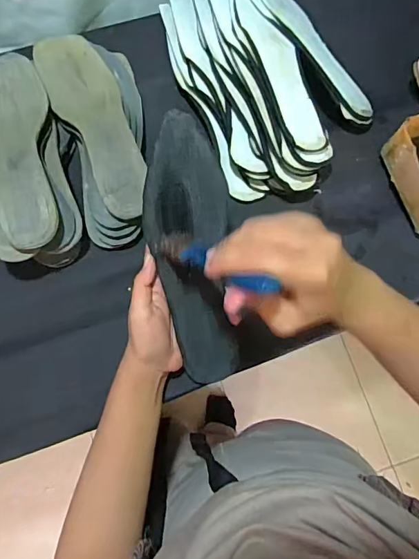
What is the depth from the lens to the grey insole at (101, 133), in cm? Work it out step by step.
Edges: (52, 37), (141, 214)
Actual span across the line of sight ≈ 22.0 cm
Span in pixels = √((141 - 52)² + (214 - 37)²) = 198 px
Focal length ≈ 430 px
Distance from the camera = focal length · actual span / span in pixels = 430 · 22.0 / 198 = 47.8 cm
